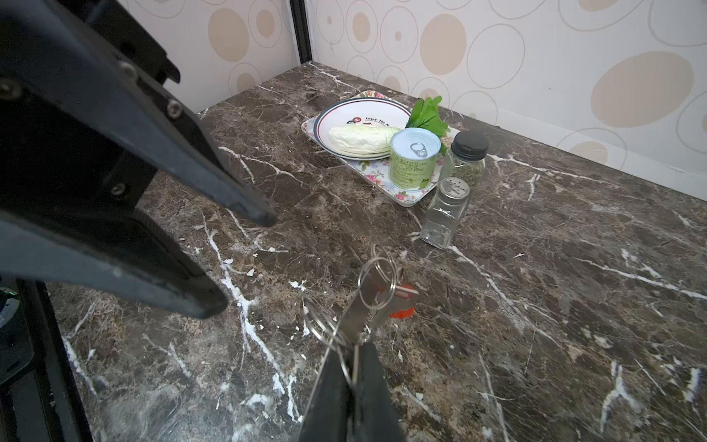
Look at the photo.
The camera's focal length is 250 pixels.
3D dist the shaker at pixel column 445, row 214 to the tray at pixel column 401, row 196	4.2 inches
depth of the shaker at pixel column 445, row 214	11.5 inches
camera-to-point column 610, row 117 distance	16.6 inches
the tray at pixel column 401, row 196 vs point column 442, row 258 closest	point column 442, row 258
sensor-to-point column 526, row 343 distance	10.4 inches
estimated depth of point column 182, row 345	10.9 inches
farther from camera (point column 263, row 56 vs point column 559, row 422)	point column 263, row 56
